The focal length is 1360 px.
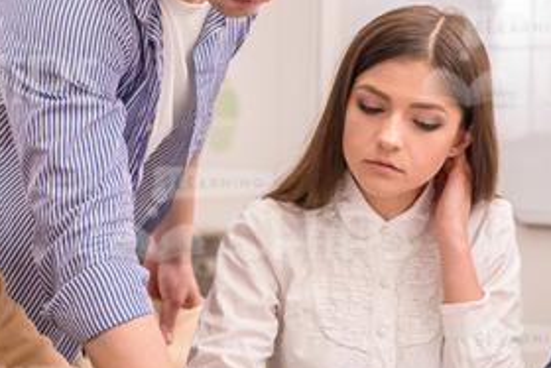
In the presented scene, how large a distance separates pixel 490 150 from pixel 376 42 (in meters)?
0.22

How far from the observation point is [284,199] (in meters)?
1.86

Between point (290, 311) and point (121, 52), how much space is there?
0.45 m

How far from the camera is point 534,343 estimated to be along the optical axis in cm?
304

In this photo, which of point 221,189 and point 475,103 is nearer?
point 475,103

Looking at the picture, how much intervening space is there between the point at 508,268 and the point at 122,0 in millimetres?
653

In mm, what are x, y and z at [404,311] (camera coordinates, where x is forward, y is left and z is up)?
(1828, -173, -172)

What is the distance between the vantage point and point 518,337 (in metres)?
1.82

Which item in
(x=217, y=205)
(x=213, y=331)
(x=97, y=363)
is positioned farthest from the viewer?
(x=217, y=205)

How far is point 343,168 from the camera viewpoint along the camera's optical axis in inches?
74.3

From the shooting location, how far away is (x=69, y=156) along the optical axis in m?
1.41

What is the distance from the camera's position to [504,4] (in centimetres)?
303

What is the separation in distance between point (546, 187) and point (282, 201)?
1.31 m

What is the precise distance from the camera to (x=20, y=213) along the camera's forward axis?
5.56 feet

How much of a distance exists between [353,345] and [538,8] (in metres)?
1.44

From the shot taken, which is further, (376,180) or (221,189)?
(221,189)

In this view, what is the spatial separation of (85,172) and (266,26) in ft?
5.59

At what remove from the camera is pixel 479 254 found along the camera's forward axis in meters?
1.86

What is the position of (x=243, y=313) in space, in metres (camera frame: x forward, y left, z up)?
(1.75, 0.04, -0.17)

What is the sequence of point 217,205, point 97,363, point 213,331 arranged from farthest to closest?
point 217,205 → point 213,331 → point 97,363

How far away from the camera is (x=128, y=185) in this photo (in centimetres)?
145

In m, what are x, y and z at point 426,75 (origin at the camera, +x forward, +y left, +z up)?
(1.83, -0.20, 0.15)

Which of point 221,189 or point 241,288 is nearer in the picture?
point 241,288
